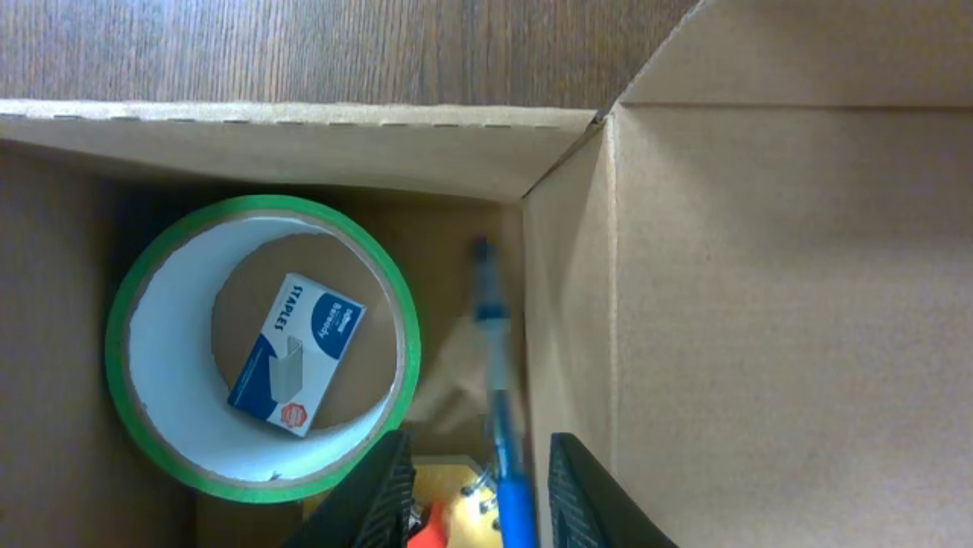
Input: Which direction, left or right, in the camera's frame, would you tell someone to slide the tape roll so it sits level with the gripper side to side?
Output: right
Input: Which side of the frame should the arm head for if it wants to touch the tape roll: left or right?
Output: left
